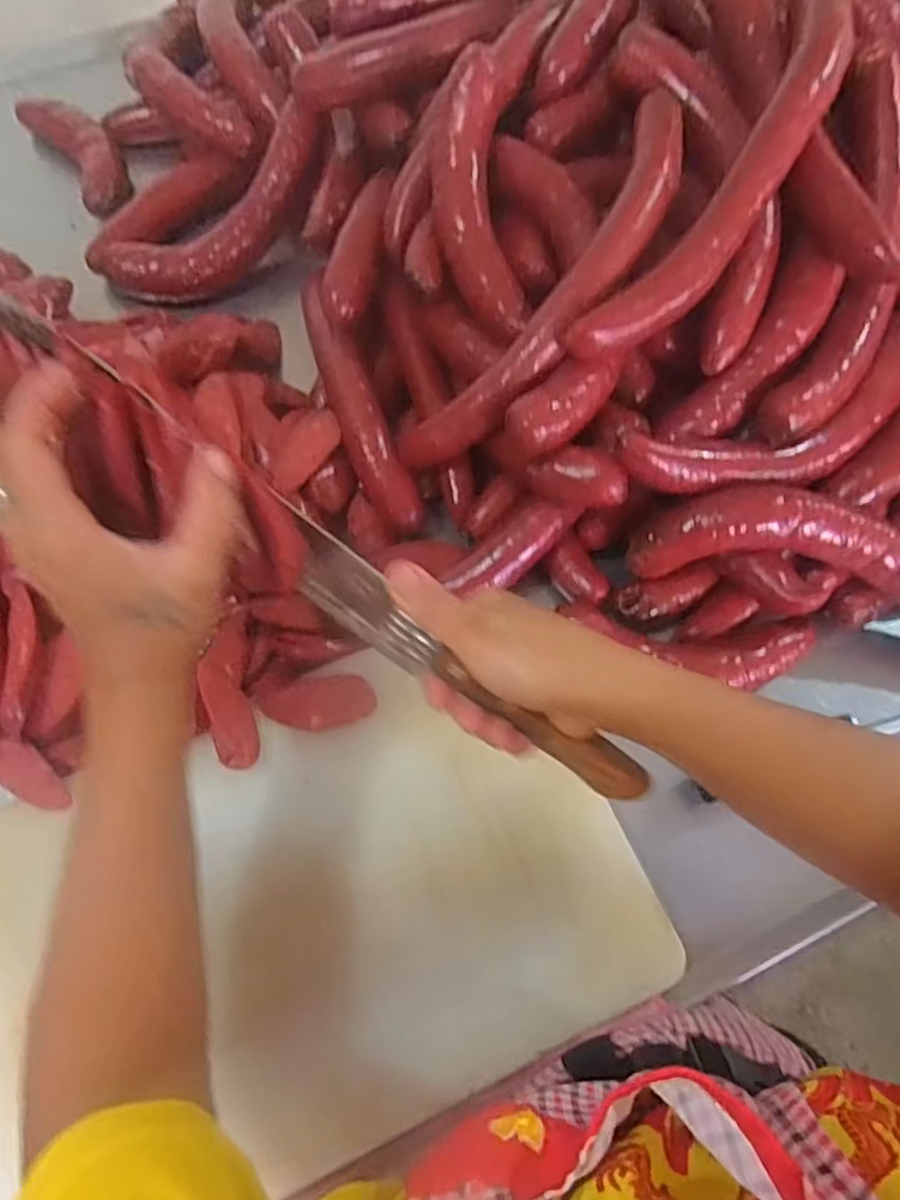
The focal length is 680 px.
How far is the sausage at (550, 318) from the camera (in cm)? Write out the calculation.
Opposite edges: (681, 106), (419, 470)
Real size ≈ 31.1 cm
Size in the image = sqrt((681 - 419)^2 + (470 - 106)^2) = 448 px
Depth = focal length * real size / size in the image = 680 * 31.1 / 448 = 47.2 cm
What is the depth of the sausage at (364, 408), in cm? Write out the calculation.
Opposite edges: (303, 287), (412, 536)
Real size ≈ 21.5 cm
Size in the image = sqrt((412 - 303)^2 + (536 - 287)^2) = 272 px
Depth = focal length * real size / size in the image = 680 * 21.5 / 272 = 53.8 cm
